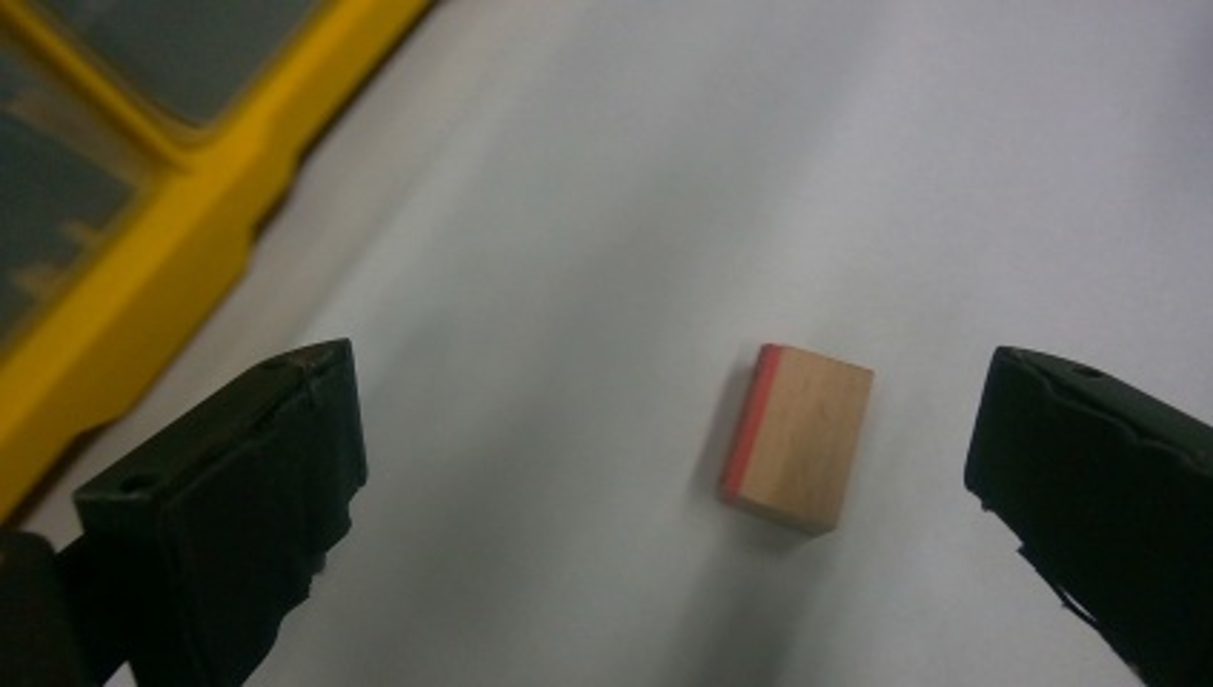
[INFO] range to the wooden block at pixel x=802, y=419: 13.0 cm
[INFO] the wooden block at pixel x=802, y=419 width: 2.3 cm
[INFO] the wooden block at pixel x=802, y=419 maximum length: 3.6 cm
